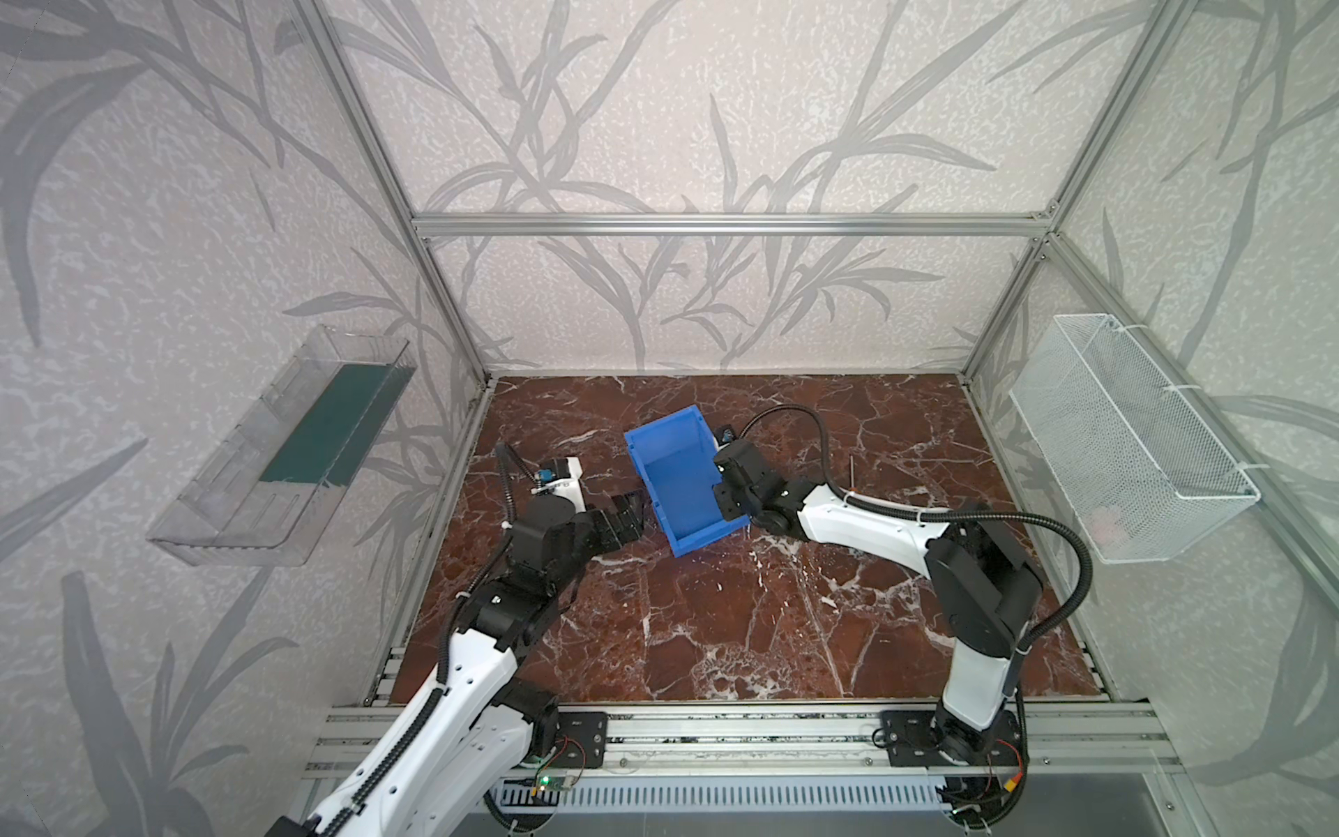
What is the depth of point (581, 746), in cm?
74.2
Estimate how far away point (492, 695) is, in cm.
52.1
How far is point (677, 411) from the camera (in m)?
1.015
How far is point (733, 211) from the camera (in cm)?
97.0
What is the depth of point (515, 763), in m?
0.619
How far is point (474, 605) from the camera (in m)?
0.546
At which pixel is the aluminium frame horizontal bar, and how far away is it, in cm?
(1003, 224), 95.6 cm
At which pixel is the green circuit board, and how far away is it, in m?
(556, 782), 0.715 m
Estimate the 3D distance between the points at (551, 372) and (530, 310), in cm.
19.0
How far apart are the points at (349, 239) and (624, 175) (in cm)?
46.1
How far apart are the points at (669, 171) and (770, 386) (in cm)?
52.0
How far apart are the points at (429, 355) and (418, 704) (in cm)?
77.7
